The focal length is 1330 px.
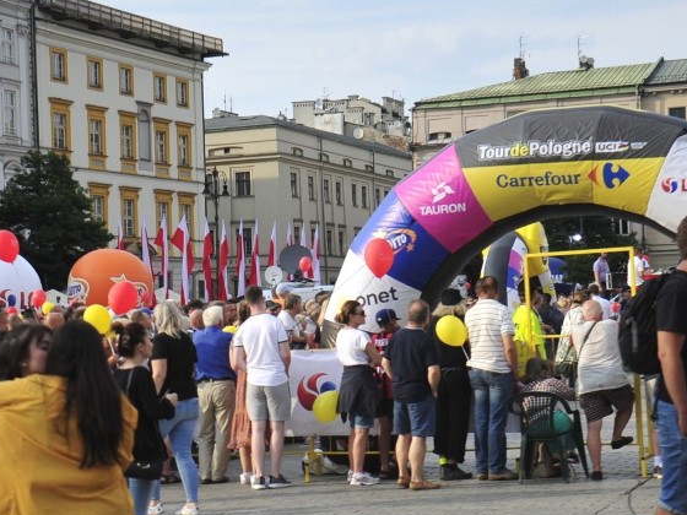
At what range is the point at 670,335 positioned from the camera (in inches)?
258

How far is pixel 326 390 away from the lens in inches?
539

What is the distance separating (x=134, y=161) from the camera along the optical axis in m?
65.5

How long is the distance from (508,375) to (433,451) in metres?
2.07

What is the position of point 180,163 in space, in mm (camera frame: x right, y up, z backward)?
(-8460, 4884, -69250)

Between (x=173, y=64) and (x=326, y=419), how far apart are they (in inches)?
2224

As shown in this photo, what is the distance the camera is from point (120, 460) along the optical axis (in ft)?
15.7

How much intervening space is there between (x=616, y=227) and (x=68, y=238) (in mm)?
33386

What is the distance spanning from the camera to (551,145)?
13904 millimetres

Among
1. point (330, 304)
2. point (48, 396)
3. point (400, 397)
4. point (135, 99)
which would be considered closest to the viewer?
point (48, 396)

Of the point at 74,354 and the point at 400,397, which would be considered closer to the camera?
the point at 74,354

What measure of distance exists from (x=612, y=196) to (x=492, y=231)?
1.44 meters

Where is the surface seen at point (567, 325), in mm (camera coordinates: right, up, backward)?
(2658, -809, -15905)

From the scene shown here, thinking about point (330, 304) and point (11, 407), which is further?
point (330, 304)

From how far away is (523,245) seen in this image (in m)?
27.0

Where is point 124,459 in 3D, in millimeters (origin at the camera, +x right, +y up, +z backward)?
(-796, -734, -4817)

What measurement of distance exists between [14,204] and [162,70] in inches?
879

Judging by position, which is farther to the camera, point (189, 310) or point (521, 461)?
point (189, 310)

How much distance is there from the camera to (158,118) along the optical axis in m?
67.4

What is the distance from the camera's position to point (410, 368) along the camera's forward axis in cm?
1232

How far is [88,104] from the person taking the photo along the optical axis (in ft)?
204

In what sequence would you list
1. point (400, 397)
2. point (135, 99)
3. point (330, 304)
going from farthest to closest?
point (135, 99)
point (330, 304)
point (400, 397)

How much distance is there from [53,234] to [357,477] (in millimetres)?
35504
